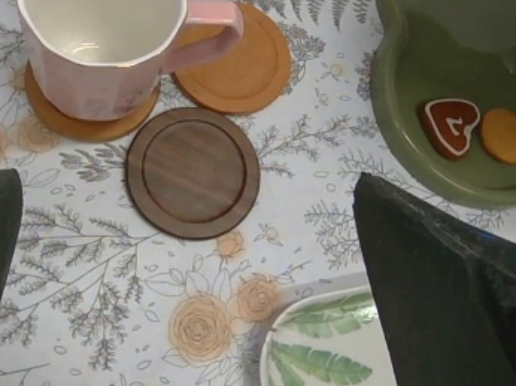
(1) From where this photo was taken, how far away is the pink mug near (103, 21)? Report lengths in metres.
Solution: 0.369 metres
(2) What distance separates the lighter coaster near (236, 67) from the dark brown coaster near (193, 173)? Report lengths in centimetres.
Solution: 8.4 centimetres
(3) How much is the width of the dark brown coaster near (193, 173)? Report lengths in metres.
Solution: 0.090 metres
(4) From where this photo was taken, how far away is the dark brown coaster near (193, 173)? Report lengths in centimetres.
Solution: 38.6 centimetres
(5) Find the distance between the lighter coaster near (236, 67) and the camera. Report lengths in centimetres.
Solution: 41.7 centimetres
